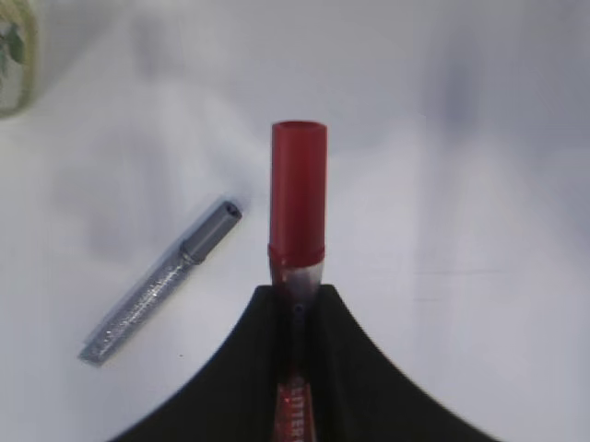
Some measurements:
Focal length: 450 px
**In terms of distance from the camera, does pixel <484, 368> exceed pixel <573, 180>?**
yes

**Depth estimate for pixel <517, 133>, please. In inches, please.**
roughly 7.0 inches

**Which is nearer to us in this shot, pixel <64, 368> or pixel <148, 40>?**
pixel <148, 40>

**Taking 10 inches as the threshold, is pixel <496, 211> beyond it from the camera?**
no

**How far apart, point to point, are pixel <64, 368> and pixel <148, 40>? In inches, please.**
roughly 7.7 inches

**Tell me the distance between the camera and pixel <507, 346>. In inches, please.**
roughly 8.1 inches

**Could you work out the distance between pixel <517, 133> and pixel <573, 180>? In inches, please.**
roughly 1.2 inches

**Quick check: how far is pixel <484, 368> from pixel <507, 346>? In inches, please.**
roughly 0.6 inches

